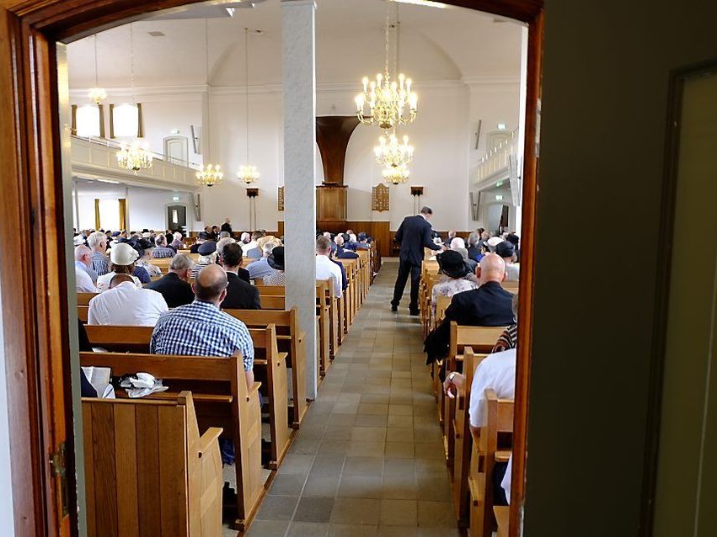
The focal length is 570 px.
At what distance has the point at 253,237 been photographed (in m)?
14.7

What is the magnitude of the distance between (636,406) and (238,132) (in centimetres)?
1906

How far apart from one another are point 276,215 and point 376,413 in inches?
598

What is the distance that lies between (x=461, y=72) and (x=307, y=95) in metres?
14.1

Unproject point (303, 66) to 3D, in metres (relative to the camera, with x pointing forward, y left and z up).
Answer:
(4.46, 0.43, 1.59)

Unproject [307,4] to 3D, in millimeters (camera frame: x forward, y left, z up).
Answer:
(4440, 398, 2071)

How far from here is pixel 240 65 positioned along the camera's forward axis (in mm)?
17899

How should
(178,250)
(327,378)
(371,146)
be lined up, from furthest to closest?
(371,146) > (178,250) > (327,378)

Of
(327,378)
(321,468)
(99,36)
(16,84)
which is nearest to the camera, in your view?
(16,84)

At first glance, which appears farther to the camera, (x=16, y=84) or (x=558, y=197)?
(x=16, y=84)

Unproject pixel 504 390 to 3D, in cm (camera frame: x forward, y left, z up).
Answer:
(240, -61, -51)

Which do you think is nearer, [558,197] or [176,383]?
[558,197]

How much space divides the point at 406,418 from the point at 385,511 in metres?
1.34

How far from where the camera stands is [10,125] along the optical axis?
1215 millimetres

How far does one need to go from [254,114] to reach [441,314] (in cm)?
1557

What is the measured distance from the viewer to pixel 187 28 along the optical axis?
50.8 ft

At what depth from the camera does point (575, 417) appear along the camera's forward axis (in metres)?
0.87

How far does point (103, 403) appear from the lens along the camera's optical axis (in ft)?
6.63

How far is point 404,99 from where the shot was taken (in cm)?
904

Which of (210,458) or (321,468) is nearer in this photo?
(210,458)

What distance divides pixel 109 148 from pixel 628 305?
1514 cm

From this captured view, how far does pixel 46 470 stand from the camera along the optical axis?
1298 millimetres

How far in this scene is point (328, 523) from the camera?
288 centimetres
